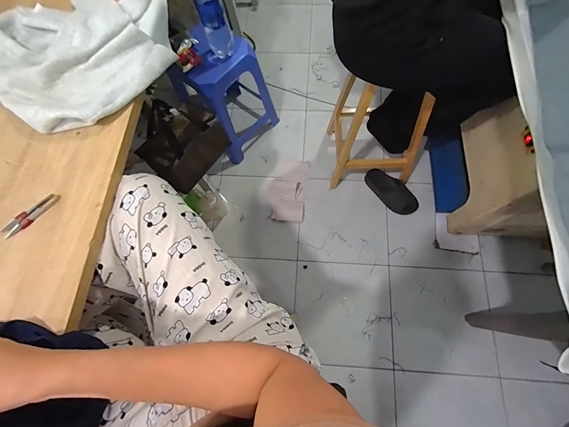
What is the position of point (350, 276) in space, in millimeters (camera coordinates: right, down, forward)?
(287, 271, 1184)

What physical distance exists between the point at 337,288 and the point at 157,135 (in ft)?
2.879

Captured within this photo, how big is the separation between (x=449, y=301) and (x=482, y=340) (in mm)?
181

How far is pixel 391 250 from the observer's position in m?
1.203

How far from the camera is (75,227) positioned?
1.614 feet

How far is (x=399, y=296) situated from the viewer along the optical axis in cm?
113.4

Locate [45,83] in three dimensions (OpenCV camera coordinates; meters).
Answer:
(-0.478, -0.261, 0.578)

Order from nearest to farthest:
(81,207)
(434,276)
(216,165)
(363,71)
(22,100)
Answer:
(81,207) < (22,100) < (363,71) < (434,276) < (216,165)

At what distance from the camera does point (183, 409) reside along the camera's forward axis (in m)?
0.368

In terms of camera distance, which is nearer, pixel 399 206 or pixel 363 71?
pixel 363 71

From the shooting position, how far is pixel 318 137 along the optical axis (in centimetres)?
140.6

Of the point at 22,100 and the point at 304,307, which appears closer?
the point at 22,100

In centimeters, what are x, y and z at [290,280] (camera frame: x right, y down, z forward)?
(3.3, 28.9, 119.7)

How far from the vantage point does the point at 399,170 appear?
127.5 cm

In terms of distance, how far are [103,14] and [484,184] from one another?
117.3 cm

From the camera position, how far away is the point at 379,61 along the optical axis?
2.095 ft

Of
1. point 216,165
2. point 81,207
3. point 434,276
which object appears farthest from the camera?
point 216,165

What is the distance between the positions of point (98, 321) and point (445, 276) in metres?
1.204

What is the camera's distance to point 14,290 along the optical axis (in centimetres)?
46.7

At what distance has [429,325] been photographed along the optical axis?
3.612 feet

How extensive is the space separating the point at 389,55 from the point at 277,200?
80.6 cm

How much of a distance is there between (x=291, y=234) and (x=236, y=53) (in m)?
0.758

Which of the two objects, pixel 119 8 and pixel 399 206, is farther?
pixel 399 206
